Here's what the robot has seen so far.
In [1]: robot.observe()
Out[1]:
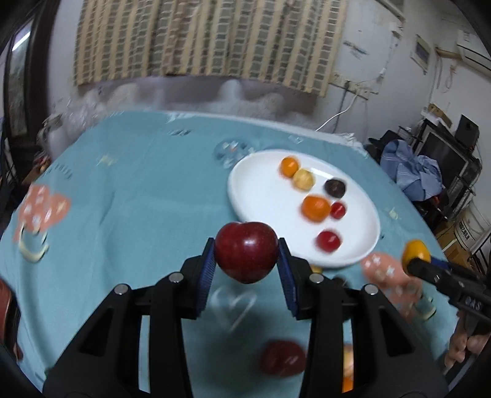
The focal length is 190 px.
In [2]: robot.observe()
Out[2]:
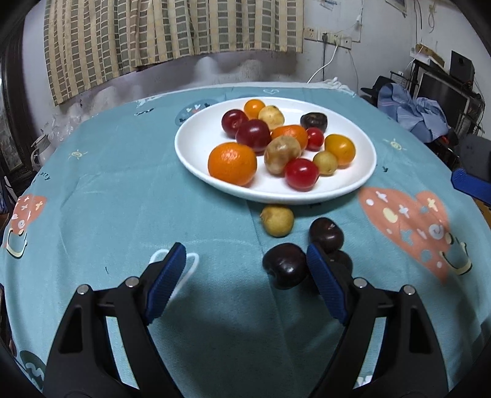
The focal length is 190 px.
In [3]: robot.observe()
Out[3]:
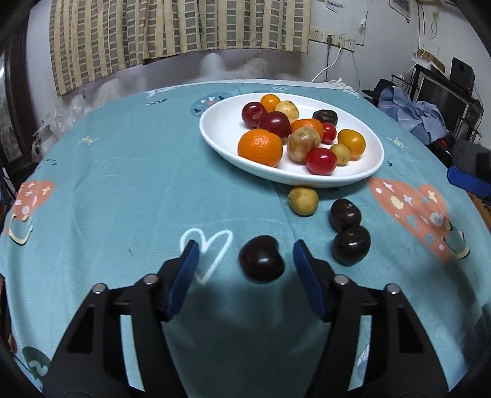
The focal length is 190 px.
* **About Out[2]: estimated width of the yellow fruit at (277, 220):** 2.7 cm
